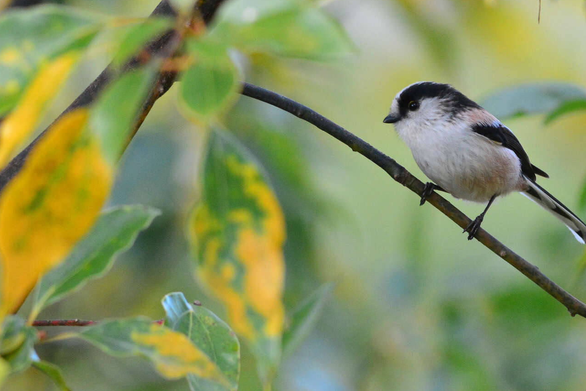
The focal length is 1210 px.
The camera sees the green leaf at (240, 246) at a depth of 38.8 centimeters.
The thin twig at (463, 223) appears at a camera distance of 59.7 centimeters.
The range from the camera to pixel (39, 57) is 37.5 centimeters.
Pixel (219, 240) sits 38.9 centimeters from the camera.
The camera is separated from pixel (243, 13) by 36.8 centimeters.
